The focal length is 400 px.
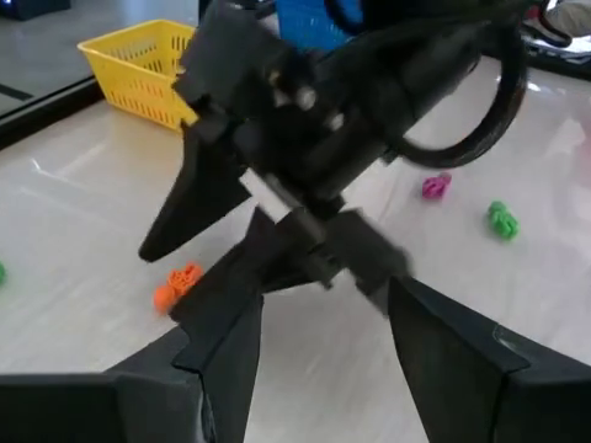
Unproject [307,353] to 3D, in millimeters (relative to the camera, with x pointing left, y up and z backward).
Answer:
(-7, -77, -231)

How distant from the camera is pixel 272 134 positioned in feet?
0.570

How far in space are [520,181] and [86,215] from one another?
39.2 cm

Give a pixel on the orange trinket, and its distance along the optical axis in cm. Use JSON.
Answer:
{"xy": [177, 283], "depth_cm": 24.4}

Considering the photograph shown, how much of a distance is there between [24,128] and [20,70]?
2339 mm

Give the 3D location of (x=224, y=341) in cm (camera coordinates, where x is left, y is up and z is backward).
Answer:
(1.2, -2.1, -6.9)

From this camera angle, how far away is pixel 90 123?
14.80 inches

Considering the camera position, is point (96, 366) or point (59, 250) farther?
point (59, 250)

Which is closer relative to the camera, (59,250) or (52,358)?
(52,358)

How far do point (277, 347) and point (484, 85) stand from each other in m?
0.507

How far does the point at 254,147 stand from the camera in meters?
0.175

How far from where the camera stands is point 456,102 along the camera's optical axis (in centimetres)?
51.0

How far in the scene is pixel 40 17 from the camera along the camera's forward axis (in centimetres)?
279.4

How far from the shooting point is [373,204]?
33.9 centimetres

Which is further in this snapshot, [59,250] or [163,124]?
[163,124]

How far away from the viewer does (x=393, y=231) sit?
1.039 feet

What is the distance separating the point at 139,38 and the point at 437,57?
357 millimetres

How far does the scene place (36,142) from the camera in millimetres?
345
